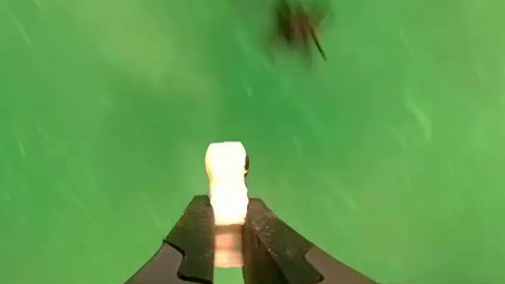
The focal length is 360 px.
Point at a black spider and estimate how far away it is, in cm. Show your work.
Location: (298, 21)
Endpoints: (295, 46), (308, 11)
Size in pixels = √((308 - 295)² + (46 - 11)²) = 37 px
Real size ≈ 1.6 cm
Depth = focal length × real size / size in pixels = 360 × 1.6 / 37 = 15.6 cm
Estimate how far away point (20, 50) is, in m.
0.168
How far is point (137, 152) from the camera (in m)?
0.175
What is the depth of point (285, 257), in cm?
6.9
